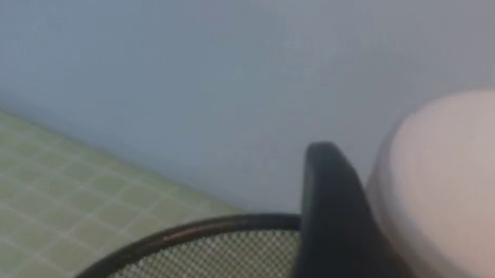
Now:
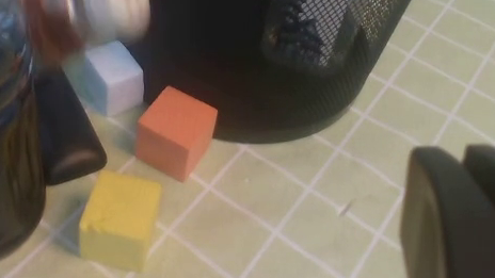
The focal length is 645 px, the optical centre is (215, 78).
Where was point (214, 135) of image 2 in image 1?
out of view
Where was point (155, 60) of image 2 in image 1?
out of view
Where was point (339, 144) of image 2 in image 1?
out of view
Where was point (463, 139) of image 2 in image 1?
out of view
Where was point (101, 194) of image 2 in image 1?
out of view
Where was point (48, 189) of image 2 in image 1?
out of view
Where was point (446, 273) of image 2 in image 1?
on the gripper
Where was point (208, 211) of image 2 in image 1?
out of view
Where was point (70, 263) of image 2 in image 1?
out of view
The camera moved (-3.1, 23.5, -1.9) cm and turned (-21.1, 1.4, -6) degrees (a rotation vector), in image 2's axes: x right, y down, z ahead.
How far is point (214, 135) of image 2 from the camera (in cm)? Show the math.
Same point in image 1: out of view, so can't triangulate
Depth by eye ≈ 40.7 cm
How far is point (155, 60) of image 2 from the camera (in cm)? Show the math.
Same point in image 1: out of view, so can't triangulate
Depth by eye ≈ 39.5 cm
